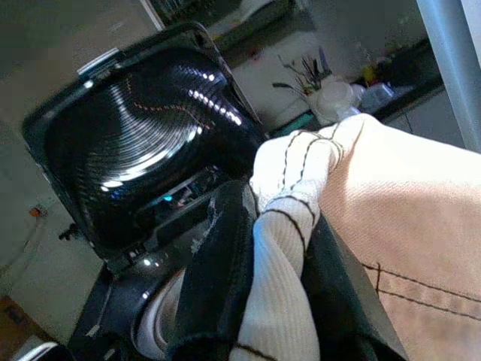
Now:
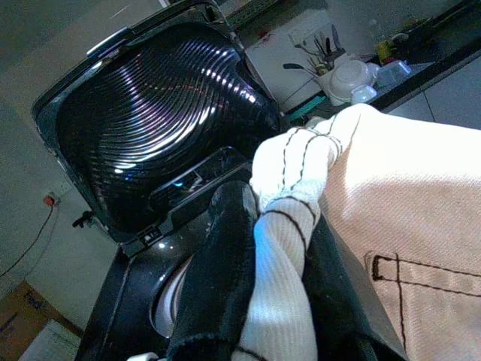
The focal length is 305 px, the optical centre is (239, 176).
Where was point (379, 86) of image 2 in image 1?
[364, 107]
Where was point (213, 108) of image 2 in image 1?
[200, 129]
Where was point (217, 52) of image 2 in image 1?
[205, 75]
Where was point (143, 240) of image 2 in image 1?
[128, 256]
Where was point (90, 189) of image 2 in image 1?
[76, 207]
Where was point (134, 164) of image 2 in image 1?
[122, 182]
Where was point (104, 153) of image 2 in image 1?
[91, 170]
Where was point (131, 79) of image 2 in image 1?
[121, 99]
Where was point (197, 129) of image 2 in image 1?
[184, 149]
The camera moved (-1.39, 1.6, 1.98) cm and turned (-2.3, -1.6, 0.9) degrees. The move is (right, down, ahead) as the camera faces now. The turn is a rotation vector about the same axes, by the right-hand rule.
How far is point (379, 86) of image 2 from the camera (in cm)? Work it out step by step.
Match in image 1: (364, 107)
Lens distortion: small
Corrected for the turn = (364, 107) rotated by (2.3, 1.6, -0.9) degrees = (374, 91)
Shift in x = 374 - 379 = -5 px, too small to triangulate
Estimated depth ≈ 136.2 cm
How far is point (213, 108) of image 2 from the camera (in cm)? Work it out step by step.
Match in image 1: (200, 129)
Lens distortion: small
Corrected for the turn = (200, 129) rotated by (2.3, 1.6, -0.9) degrees = (208, 117)
Shift in y = 117 - 108 = 9 px, too small to triangulate
Estimated depth ≈ 67.7 cm
